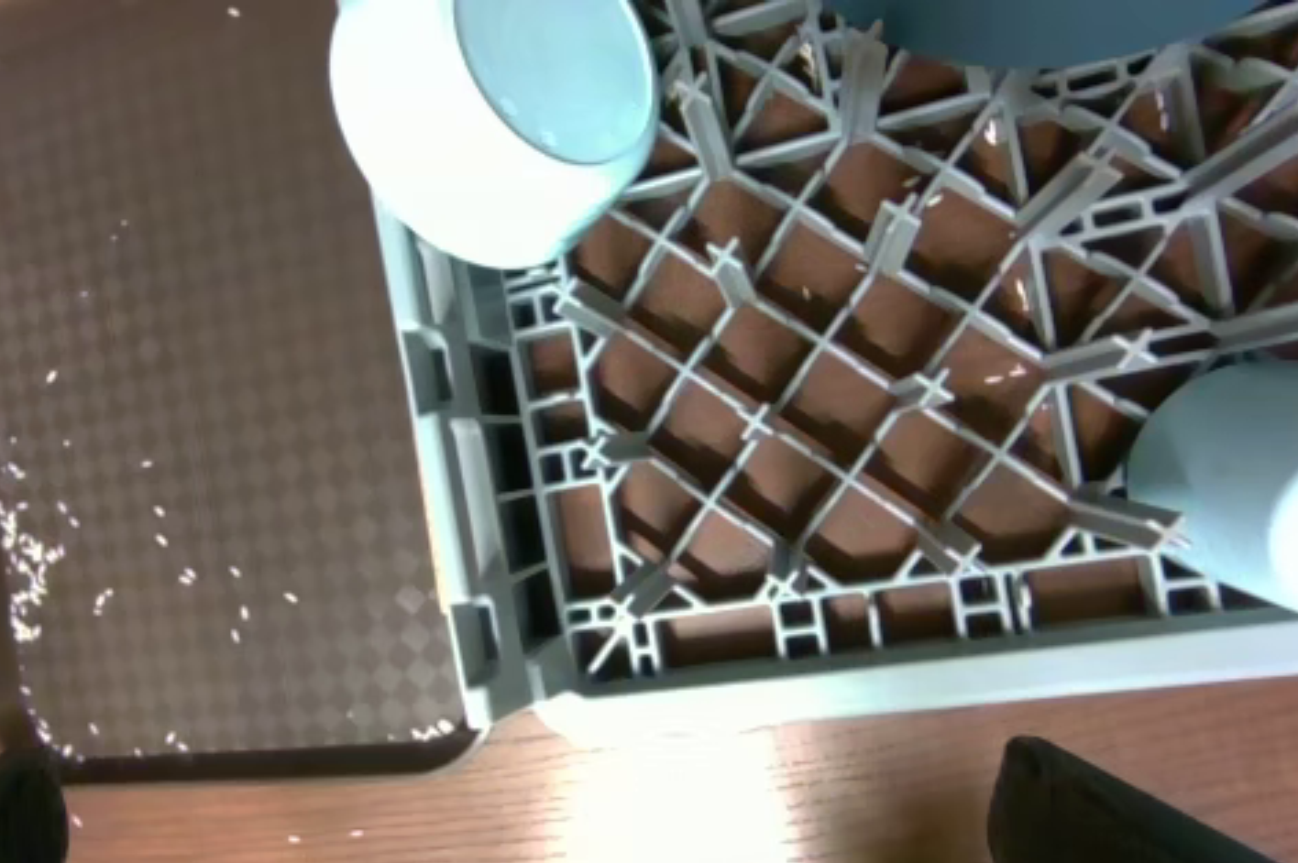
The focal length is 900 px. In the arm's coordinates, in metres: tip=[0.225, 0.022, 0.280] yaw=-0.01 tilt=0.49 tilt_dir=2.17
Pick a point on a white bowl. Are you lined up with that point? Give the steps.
White bowl: at (493, 92)
Where the gripper would land: (740, 553)
Error right in the image ≈ -0.069 m
Error up in the image ≈ 0.151 m
Image right, in the arm's axes = (cos(yaw), sin(yaw)) = (cos(-0.01), sin(-0.01)) = (1.000, -0.010)
Image up, in the arm's axes = (-sin(yaw), cos(yaw)) = (0.010, 1.000)
Move = error right · image right + error up · image up = -0.069 · (1.000, -0.010) + 0.151 · (0.010, 1.000) = (-0.067, 0.152) m
New position = tip + move = (0.225, 0.022) + (-0.067, 0.152) = (0.158, 0.174) m
Length of the move = √((-0.067)² + 0.152²) = 0.166 m
Lined up (within 0.02 m)? 0.166 ≥ 0.02, so no
